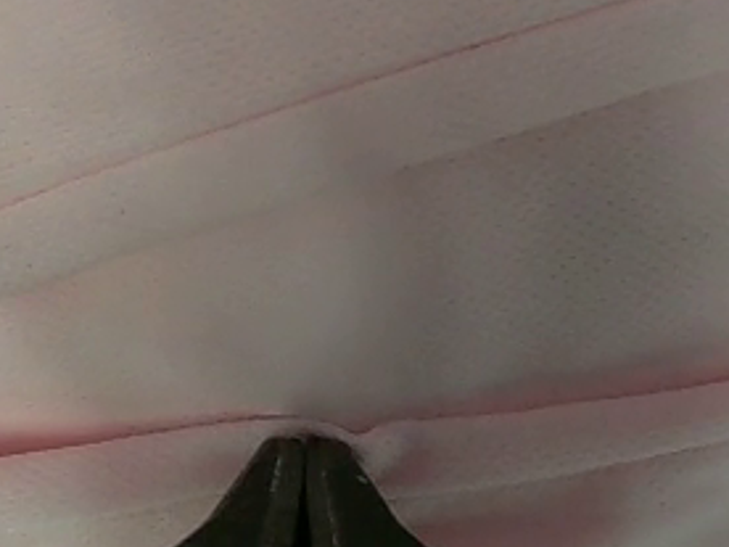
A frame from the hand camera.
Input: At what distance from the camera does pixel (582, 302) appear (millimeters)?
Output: About 130 mm
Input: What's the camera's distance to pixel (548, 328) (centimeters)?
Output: About 13.2 cm
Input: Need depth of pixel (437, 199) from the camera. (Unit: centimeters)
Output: About 12.5 cm
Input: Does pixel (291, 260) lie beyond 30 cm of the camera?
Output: Nope
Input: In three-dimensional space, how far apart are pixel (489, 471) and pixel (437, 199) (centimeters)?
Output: About 3.9 cm
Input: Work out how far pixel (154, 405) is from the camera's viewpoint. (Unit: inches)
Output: About 5.5 in
